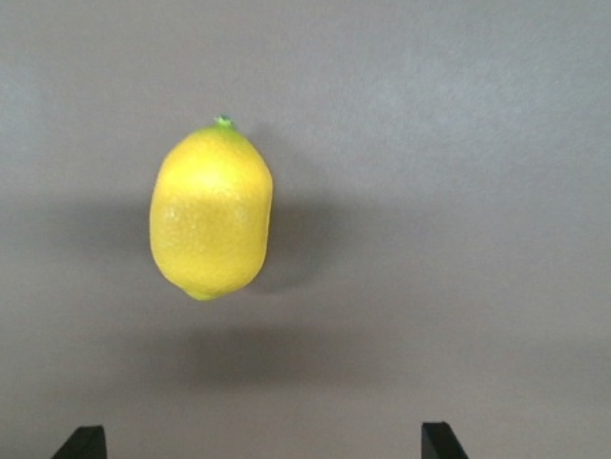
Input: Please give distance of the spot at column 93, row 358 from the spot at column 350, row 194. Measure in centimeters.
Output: 18.3
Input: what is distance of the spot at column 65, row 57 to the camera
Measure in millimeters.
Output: 299
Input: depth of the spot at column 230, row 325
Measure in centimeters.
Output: 31.2
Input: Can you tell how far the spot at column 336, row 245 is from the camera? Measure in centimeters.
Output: 30.1
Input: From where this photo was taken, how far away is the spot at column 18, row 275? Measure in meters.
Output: 0.318
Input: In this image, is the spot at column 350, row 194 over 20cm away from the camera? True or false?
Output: true
